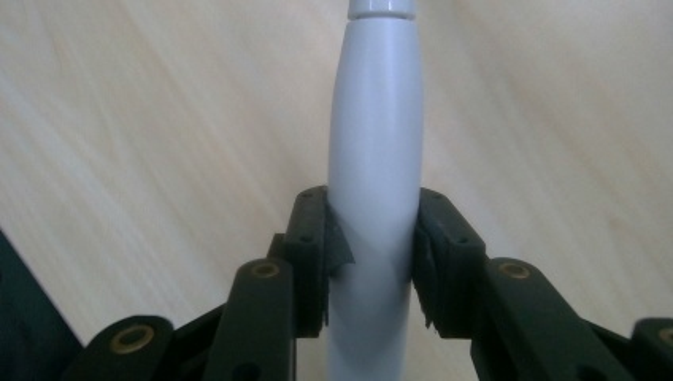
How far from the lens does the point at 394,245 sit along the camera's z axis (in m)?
0.087

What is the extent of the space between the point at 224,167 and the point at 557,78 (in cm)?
19.1

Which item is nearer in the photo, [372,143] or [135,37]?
[372,143]

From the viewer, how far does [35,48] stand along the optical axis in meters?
0.173

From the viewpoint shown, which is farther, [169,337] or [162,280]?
[162,280]

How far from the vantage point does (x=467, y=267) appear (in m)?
0.073

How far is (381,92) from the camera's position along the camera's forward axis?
8.1 cm

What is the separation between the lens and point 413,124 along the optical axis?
3.31 inches

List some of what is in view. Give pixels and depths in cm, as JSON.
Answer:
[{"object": "toothbrush handle", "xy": [373, 119], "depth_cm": 8.2}]

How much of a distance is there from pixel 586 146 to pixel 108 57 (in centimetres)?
26.3

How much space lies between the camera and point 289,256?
0.240ft

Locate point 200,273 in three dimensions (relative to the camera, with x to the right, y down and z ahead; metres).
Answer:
(-0.069, 0.042, 0.176)

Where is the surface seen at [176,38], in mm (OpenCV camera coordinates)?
(-82, -79, 178)

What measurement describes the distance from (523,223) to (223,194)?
16.3 centimetres

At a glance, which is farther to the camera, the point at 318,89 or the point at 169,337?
the point at 318,89

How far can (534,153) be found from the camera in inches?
7.50

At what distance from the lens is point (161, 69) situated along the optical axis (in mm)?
177

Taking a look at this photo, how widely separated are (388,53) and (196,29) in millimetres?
141
